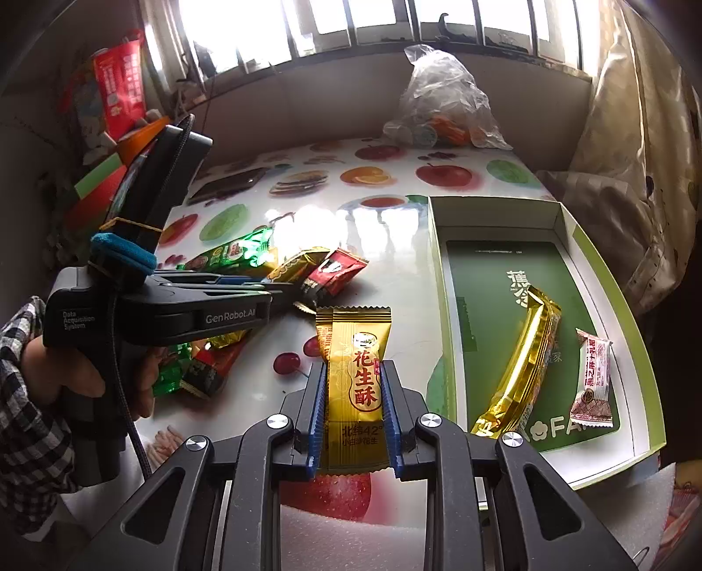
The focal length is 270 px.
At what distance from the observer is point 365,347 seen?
118mm

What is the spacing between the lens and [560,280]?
18.3cm

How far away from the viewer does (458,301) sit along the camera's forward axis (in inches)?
7.56

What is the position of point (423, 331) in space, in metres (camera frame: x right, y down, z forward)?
(0.052, 0.023, 0.184)

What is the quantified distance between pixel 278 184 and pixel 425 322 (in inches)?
13.51

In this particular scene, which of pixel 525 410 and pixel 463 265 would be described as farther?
pixel 463 265

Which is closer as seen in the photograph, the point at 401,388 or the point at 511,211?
the point at 401,388

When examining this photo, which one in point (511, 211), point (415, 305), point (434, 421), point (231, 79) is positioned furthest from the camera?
point (231, 79)

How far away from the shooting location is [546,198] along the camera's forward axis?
10.61 inches

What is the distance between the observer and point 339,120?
0.519 metres

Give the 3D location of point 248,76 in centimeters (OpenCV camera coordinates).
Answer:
(-24.7, -54.3, 45.7)

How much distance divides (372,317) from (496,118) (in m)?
0.608

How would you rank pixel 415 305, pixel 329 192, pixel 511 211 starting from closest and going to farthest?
pixel 415 305
pixel 511 211
pixel 329 192

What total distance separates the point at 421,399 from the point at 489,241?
0.195m

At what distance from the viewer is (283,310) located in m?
0.218

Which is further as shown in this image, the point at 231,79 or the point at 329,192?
the point at 231,79

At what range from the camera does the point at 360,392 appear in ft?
0.341

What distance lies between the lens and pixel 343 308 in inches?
5.43

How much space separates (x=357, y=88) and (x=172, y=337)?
607 mm

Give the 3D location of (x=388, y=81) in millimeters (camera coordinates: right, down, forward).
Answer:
(84, -466, 437)

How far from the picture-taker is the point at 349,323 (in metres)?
0.131

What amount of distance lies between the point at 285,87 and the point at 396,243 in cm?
52.8

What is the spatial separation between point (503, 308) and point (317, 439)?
166 millimetres
